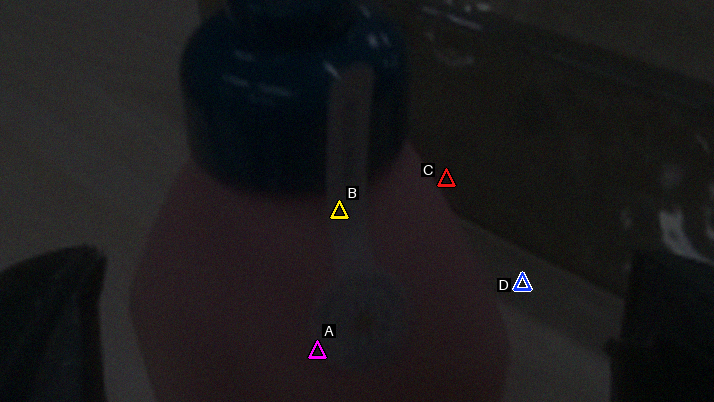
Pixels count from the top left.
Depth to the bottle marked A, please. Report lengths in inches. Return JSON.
{"result_in": 5.2}

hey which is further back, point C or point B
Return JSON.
{"result": "point C"}

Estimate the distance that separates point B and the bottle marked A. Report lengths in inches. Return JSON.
{"result_in": 1.0}

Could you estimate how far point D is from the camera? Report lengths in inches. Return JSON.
{"result_in": 10.4}

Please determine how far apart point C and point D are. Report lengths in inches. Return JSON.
{"result_in": 1.8}

